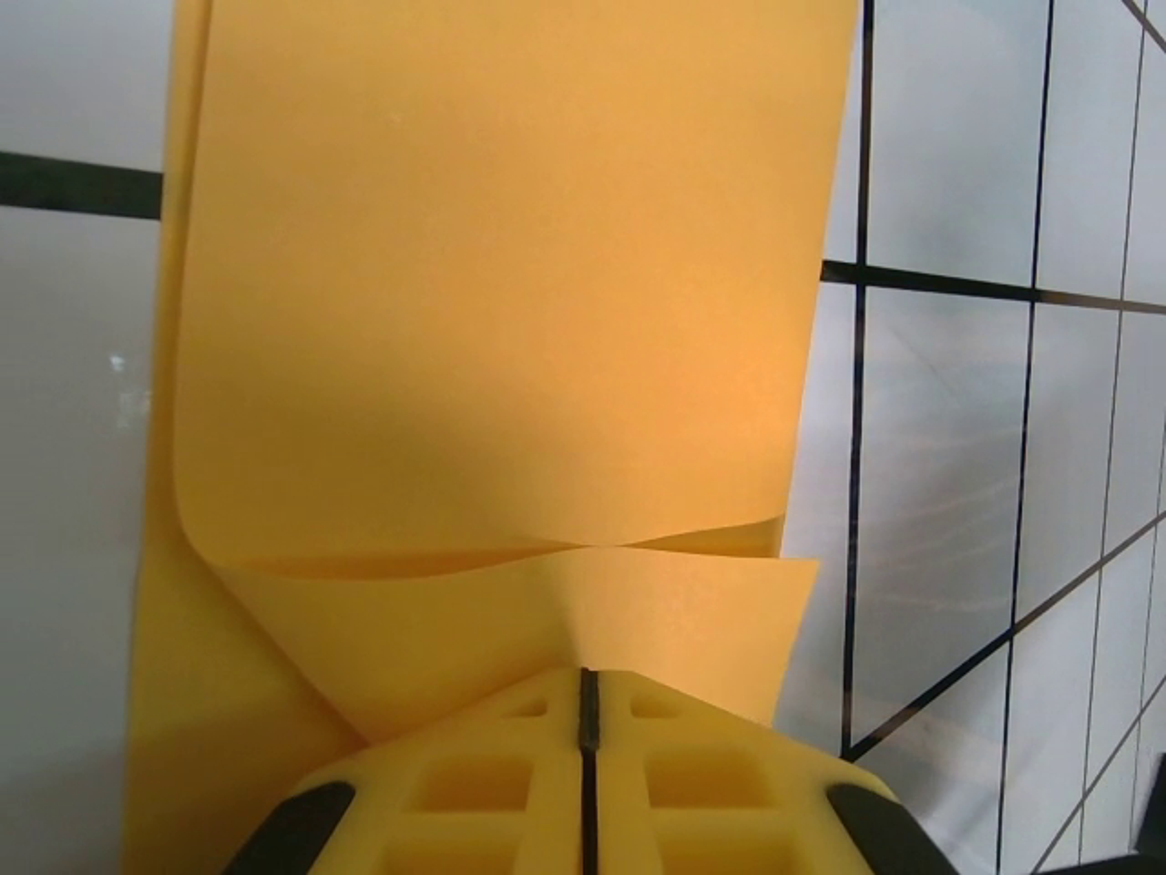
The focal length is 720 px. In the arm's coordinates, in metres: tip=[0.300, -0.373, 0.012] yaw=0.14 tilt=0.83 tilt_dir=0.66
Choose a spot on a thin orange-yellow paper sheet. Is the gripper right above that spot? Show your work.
Thin orange-yellow paper sheet: pixel (492, 247)
Where the gripper would land: (570, 694)
Gap right in the image ≈ -0.013 m
Gap up in the image ≈ 0.057 m
Image right, in the arm's axes = (cos(yaw), sin(yaw)) = (cos(0.14), sin(0.14)) = (0.990, 0.140)
Image up, in the arm's axes = (-sin(yaw), cos(yaw)) = (-0.140, 0.990)
Move = gap right × image right + gap up × image up = -0.013 × (0.990, 0.140) + 0.057 × (-0.140, 0.990) = (-0.021, 0.055) m
Target = tip + move = (0.300, -0.373) + (-0.021, 0.055) = (0.279, -0.318) m
Distance to move = √((-0.021)² + 0.055²) = 0.059 m
Lined up (within 0.02 m)? 0.059 ≥ 0.02, so no
